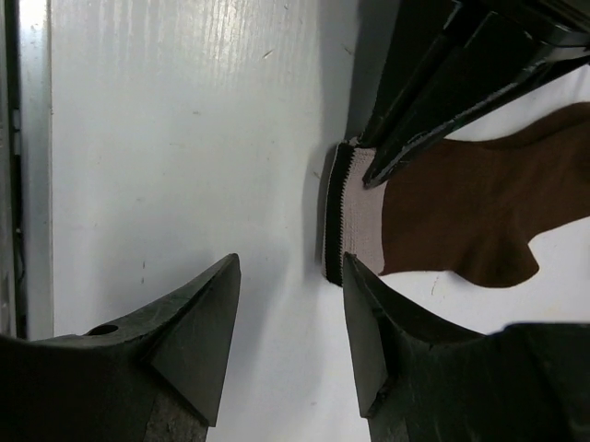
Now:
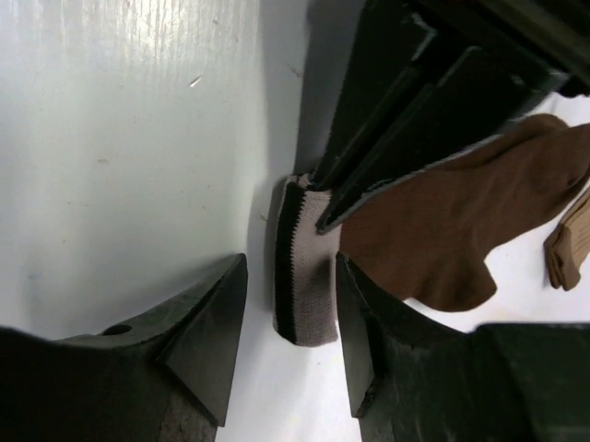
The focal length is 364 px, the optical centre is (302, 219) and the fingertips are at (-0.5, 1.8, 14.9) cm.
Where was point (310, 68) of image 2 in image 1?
[360, 48]
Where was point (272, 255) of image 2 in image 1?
[324, 208]
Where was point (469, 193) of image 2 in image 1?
[510, 173]
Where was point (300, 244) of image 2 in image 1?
[348, 195]
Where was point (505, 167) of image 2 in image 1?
[549, 151]
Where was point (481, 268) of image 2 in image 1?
[521, 245]
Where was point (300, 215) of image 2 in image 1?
[349, 168]
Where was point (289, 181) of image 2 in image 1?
[340, 143]
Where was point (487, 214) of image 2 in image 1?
[530, 196]
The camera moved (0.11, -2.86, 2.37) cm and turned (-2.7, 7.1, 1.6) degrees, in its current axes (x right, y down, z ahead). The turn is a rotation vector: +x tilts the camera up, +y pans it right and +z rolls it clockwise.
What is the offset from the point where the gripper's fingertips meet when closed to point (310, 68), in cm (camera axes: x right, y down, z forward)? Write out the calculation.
Match in image 1: (360, 48)
Lens distortion: small
Corrected for the turn = (360, 48) rotated by (2.7, -7.1, -1.6) degrees = (310, 28)
Parallax in y = 28 - 68 = -40 px
Pixels from centre = 28 - 219 = -191 px
Depth = (focal length · move down - pixels from centre · move ahead) / parallax = (364 · (-2.86) - (-191) · 2.37) / (-40) = (-1041.04 - (-452.67)) / (-40) = -588.37 / (-40) = 14.7 cm
Right of the camera = (x - centre x) · depth / focal length = (310 - 302) · 14.7 / 364 = 0.3 cm
Down from the camera = (y - centre y) · depth / focal length = (68 - 219) · 14.7 / 364 = -6.1 cm
Offset = (right, down, depth) - fingertips = (0.3, -6.1, 14.7) - (-0.5, 1.8, 14.9) = (0.8, -7.9, -0.2) cm
Would the fingertips close on that exact spot? no
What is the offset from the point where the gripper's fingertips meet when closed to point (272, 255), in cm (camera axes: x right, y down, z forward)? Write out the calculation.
Match in image 1: (324, 208)
Lens distortion: small
Corrected for the turn = (324, 208) rotated by (2.7, -7.1, -1.6) degrees = (278, 191)
Parallax in y = 191 - 255 = -64 px
Pixels from centre = 191 - 219 = -28 px
Depth = (focal length · move down - pixels from centre · move ahead) / parallax = (364 · (-2.86) - (-28) · 2.37) / (-64) = (-1041.04 - (-66.36)) / (-64) = -974.68 / (-64) = 15.2 cm
Right of the camera = (x - centre x) · depth / focal length = (272 - 302) · 15.2 / 364 = -1.3 cm
Down from the camera = (y - centre y) · depth / focal length = (255 - 219) · 15.2 / 364 = 1.5 cm
Offset = (right, down, depth) - fingertips = (-1.3, 1.5, 15.2) - (-0.5, 1.8, 14.9) = (-0.8, -0.3, 0.3) cm
Would the fingertips close on that exact spot? yes
